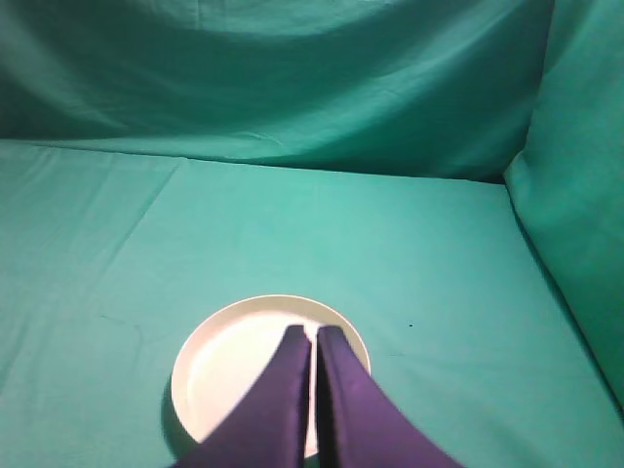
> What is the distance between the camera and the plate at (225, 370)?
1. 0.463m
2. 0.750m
1. 0.463m
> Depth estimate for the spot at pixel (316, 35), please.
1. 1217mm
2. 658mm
2. 658mm
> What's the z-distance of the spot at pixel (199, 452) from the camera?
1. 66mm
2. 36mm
1. 66mm
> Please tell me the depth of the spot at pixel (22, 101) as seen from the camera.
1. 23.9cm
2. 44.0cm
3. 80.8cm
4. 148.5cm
3. 80.8cm
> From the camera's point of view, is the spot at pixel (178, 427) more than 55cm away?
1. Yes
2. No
2. No
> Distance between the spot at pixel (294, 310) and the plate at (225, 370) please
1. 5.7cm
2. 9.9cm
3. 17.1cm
2. 9.9cm
